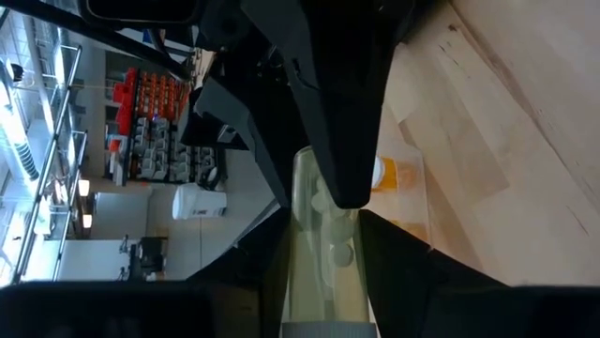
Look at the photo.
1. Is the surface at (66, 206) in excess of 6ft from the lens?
Yes.
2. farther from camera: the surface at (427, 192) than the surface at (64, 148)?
No.
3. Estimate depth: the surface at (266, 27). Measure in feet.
0.3
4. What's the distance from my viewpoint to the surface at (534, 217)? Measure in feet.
0.9
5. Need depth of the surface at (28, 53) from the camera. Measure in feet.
14.4
